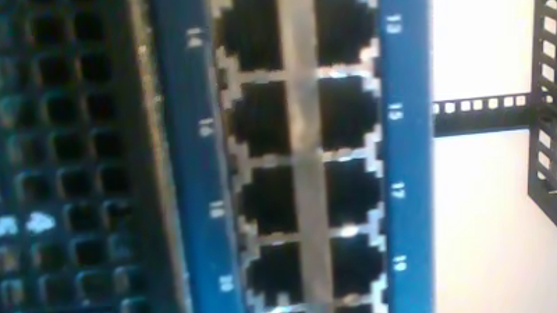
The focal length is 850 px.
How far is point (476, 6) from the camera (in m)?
2.360
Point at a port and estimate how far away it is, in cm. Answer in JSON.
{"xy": [348, 107], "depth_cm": 14.0}
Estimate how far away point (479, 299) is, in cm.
302.6
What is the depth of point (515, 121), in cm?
85.3
